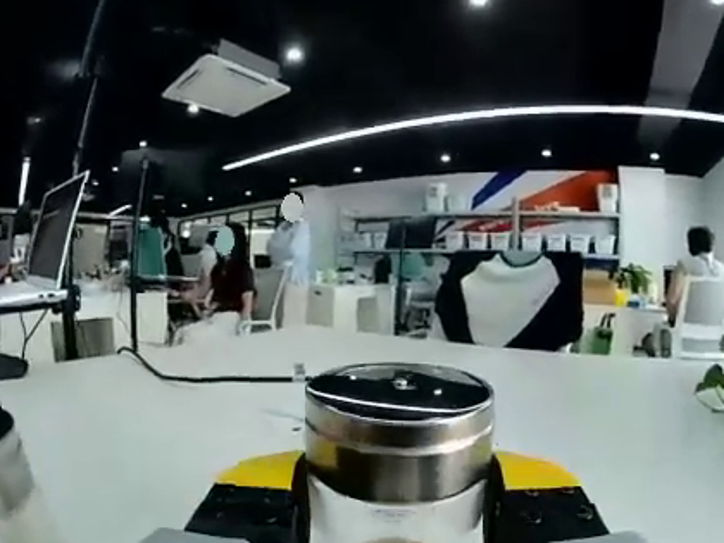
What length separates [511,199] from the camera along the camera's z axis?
186.99 inches

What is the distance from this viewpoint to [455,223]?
510.3cm

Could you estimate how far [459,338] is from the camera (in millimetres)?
979

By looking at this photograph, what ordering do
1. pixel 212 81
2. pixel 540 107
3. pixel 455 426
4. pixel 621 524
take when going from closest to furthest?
1. pixel 455 426
2. pixel 621 524
3. pixel 212 81
4. pixel 540 107

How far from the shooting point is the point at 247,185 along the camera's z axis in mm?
5738

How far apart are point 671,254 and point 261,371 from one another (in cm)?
478.2

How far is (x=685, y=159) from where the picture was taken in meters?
3.16

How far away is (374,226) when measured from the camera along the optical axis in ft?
18.70

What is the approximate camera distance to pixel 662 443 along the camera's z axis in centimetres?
25.5

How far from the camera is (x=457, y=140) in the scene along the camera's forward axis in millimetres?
4750

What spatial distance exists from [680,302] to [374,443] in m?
2.24

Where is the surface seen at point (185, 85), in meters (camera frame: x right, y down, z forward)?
(-1.585, -1.643, 2.642)

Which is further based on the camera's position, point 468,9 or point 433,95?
point 433,95

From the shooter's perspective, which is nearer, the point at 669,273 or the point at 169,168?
the point at 169,168

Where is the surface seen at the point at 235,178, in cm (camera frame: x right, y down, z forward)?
(-211.8, -155.2, 568.0)

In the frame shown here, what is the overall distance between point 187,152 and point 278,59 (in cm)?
185.0

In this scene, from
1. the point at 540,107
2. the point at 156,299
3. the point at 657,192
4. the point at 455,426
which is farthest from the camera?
the point at 657,192

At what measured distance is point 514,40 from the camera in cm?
246.8

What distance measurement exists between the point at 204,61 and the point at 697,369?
10.679ft

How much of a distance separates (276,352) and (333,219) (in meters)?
5.39

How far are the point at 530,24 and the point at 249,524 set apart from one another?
3.26m

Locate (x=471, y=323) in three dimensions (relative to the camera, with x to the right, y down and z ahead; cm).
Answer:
(30.3, 14.3, 97.5)

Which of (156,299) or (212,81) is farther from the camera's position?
(212,81)
